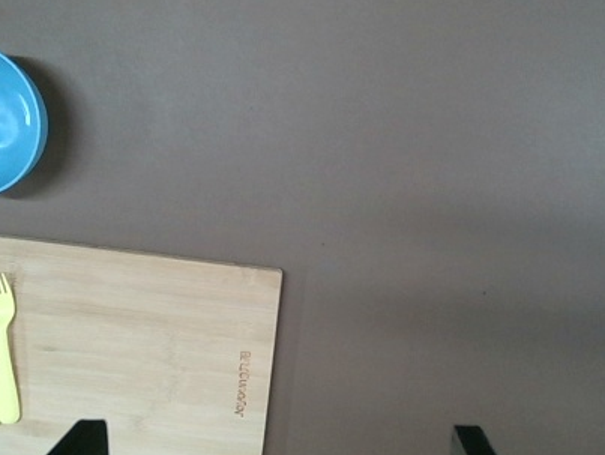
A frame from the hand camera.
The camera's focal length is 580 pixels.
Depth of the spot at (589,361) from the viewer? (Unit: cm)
About 57.8 centimeters.

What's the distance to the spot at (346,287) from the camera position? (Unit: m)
The depth is 0.575 meters.

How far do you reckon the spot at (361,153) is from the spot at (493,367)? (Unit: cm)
Looks like 25.4 centimeters.

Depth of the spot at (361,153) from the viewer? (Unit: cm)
Roughly 55.7 centimeters from the viewpoint.

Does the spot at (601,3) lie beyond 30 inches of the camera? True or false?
false

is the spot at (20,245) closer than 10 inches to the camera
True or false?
false

